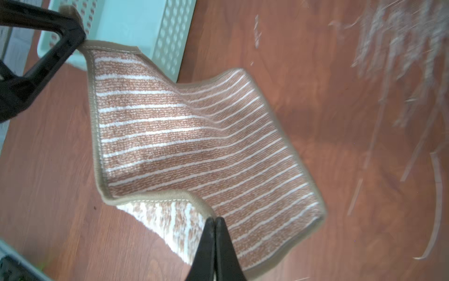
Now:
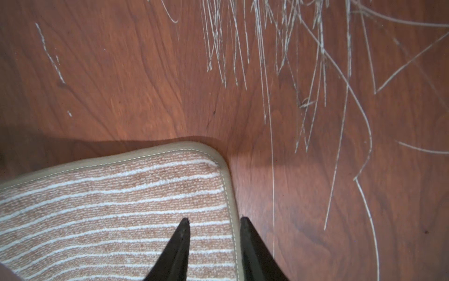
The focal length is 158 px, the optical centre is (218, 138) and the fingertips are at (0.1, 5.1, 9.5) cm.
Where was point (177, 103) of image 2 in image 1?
[325, 77]
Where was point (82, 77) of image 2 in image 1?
[270, 48]
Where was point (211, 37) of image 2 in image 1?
[361, 51]
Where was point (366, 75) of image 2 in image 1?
out of view
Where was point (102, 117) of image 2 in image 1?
[271, 71]
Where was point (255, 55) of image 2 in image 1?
[385, 66]
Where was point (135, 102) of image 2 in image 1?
[298, 69]
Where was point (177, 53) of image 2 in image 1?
[335, 53]
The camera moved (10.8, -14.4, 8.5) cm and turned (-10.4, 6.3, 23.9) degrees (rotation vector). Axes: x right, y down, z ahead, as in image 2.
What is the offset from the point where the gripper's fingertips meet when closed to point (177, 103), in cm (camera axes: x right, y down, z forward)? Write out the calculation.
Same point in image 1: (325, 77)
Lens distortion: small
Corrected for the turn = (325, 77) rotated by (10.4, -6.3, -23.9) degrees = (271, 8)
Disparity in y = 8 - 103 = -95 px
Pixels from centre = 8 - 138 = -130 px
Depth = (focal length · move down - pixels from centre · move ahead) / disparity = (158 · (-14.4) - (-130) · 8.5) / (-95) = (-2275.2 - (-1105)) / (-95) = -1170.2 / (-95) = 12.3 cm
Right of the camera = (x - centre x) · depth / focal length = (177 - 218) · 12.3 / 158 = -3.2 cm
Down from the camera = (y - centre y) · depth / focal length = (103 - 138) · 12.3 / 158 = -2.7 cm
From the fingertips = (right, down, depth) - fingertips = (-3.2, -2.7, 12.3) - (0.1, 5.1, 9.5) = (-3.3, -7.8, 2.8) cm
Would the fingertips close on that exact spot? no
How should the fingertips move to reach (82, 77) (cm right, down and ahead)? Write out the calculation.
Same point in image 1: (270, 48)
Lens distortion: small
Corrected for the turn = (270, 48) rotated by (10.4, -6.3, -23.9) degrees = (206, -4)
Disparity in x = 206 - 82 = 124 px
Pixels from centre = 206 - 218 = -12 px
Depth = (focal length · move right - pixels from centre · move ahead) / disparity = (158 · 10.8 - (-12) · 8.5) / 124 = (1706.4 - (-102)) / 124 = 1808.4 / 124 = 14.6 cm
Right of the camera ≈ -12.5 cm
Down from the camera ≈ -5.3 cm
From the fingertips = (right, down, depth) - fingertips = (-12.5, -5.3, 14.6) - (0.1, 5.1, 9.5) = (-12.6, -10.4, 5.1) cm
Would the fingertips close on that exact spot? no
